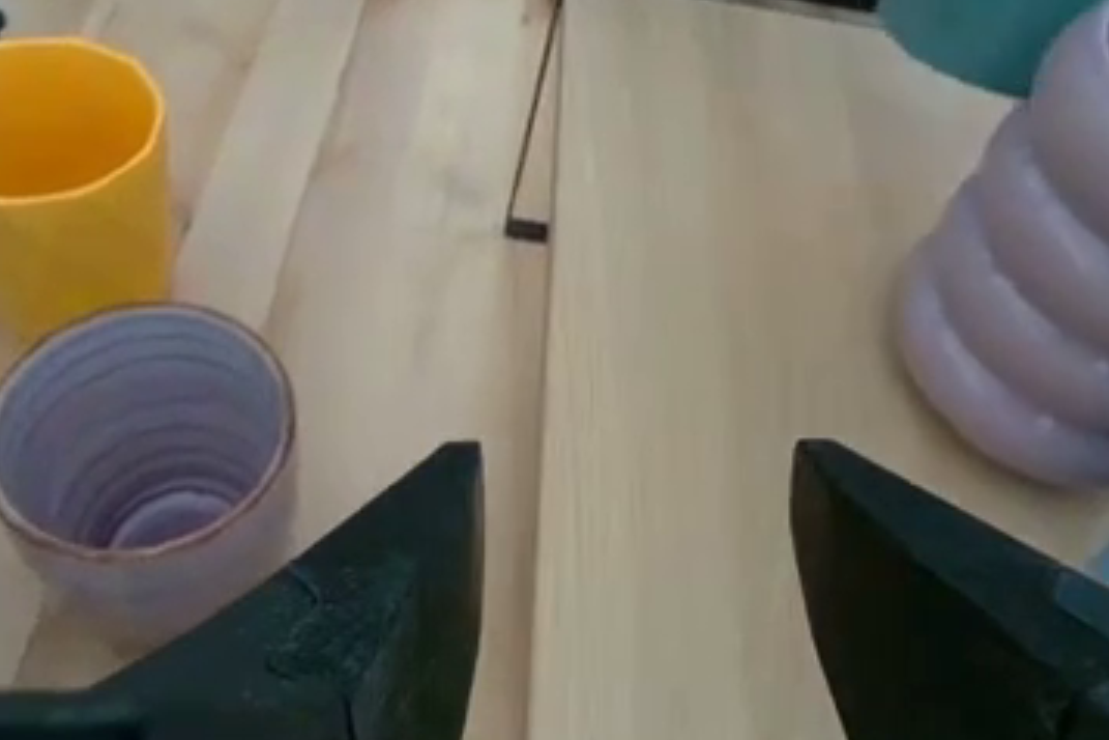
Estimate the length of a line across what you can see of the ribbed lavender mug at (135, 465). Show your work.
True span ≈ 8.4 cm
Edges: (18, 544), (281, 368)
Span in the image = √((281 - 18)² + (544 - 368)²) = 316 px
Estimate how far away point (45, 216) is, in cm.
34.3
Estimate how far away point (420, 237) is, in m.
0.482
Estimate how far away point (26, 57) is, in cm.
37.9
